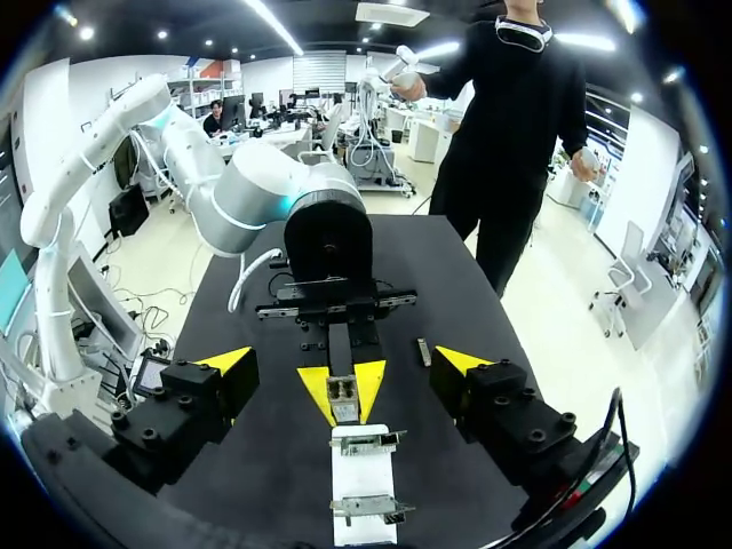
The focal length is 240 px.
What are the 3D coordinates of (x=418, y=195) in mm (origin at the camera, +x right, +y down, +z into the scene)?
(742, -827, 2606)

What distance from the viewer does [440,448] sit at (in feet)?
0.84

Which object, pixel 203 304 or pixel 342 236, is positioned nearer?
pixel 342 236

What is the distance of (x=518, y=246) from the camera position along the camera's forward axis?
0.78 metres

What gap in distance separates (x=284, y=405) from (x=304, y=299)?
22.8cm

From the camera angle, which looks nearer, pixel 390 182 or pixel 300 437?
pixel 300 437

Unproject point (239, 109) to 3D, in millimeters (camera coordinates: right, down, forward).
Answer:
(-1204, -1688, 1963)

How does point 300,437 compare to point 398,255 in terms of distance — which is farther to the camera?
point 398,255

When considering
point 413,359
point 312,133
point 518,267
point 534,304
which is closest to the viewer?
point 413,359

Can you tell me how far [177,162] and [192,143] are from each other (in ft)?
0.14

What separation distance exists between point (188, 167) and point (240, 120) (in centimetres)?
247.6

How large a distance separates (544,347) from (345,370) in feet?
5.08

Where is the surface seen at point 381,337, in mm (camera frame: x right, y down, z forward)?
(50, 122, 407)

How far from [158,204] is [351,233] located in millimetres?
3696

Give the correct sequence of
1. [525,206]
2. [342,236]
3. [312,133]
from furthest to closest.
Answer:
[312,133], [525,206], [342,236]

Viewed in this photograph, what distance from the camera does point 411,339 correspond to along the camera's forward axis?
1.322ft

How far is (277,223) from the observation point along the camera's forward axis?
67.1 cm

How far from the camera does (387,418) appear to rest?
30.0 cm

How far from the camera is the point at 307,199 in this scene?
0.561 feet

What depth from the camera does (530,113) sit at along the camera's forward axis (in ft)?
1.49

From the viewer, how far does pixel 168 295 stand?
4.577 ft

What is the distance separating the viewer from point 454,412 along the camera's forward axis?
0.08 meters

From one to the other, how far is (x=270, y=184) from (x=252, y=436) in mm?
354
